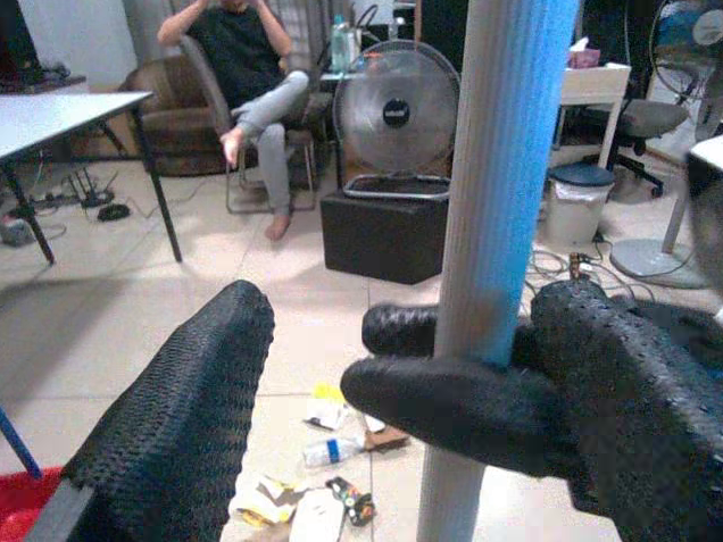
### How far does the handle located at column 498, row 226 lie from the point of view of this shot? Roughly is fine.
I'd estimate 106 millimetres.

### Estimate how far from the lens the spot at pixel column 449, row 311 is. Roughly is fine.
Maybe 127 millimetres.

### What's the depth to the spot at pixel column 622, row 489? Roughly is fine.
Depth: 70 millimetres.

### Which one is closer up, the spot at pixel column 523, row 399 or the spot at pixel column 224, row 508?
the spot at pixel column 224, row 508

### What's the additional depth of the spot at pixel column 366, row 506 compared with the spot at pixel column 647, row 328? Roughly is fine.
The spot at pixel column 366, row 506 is 868 millimetres farther back.

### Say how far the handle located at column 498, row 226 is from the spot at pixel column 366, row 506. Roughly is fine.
983 millimetres or so.

